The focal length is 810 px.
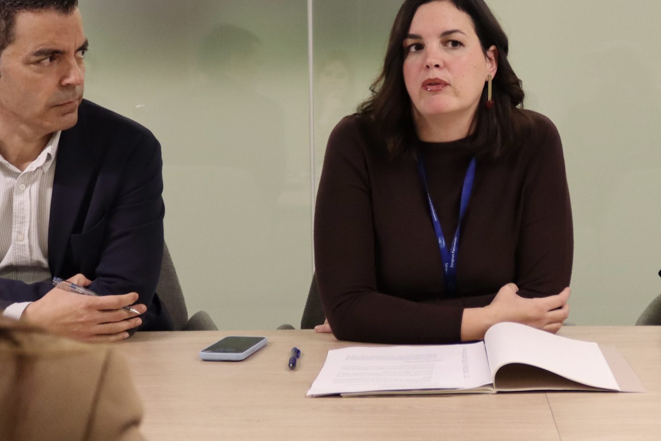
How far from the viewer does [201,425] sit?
5.02 feet

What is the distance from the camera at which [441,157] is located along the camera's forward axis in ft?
7.82

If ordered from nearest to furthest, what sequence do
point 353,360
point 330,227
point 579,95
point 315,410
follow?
point 315,410 → point 353,360 → point 330,227 → point 579,95

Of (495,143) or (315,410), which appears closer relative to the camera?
(315,410)

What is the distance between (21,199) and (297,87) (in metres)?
2.02

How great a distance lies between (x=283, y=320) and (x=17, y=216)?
2.10 metres

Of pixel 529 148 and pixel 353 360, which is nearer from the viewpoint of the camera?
pixel 353 360

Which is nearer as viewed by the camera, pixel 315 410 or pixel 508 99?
pixel 315 410

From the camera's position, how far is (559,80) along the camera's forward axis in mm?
4081

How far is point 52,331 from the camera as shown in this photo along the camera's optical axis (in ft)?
2.14

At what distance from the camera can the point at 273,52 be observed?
4.17m

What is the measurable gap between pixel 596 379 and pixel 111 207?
4.78ft

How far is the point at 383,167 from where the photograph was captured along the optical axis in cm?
236

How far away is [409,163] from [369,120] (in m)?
0.20

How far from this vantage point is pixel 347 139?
238 centimetres

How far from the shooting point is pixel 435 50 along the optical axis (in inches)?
94.8

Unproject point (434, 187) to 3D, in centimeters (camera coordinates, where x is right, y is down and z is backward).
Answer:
(31, -10, -236)

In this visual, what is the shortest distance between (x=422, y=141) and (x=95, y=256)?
1000 millimetres

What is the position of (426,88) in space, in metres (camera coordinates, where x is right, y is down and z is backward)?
(0.29, -0.39, -2.37)

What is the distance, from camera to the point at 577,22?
13.2 ft

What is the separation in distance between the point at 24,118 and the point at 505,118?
1.40 m

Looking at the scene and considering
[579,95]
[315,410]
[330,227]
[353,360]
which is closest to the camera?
[315,410]

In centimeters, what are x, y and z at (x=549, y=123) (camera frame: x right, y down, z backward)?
(68, -30, -247)
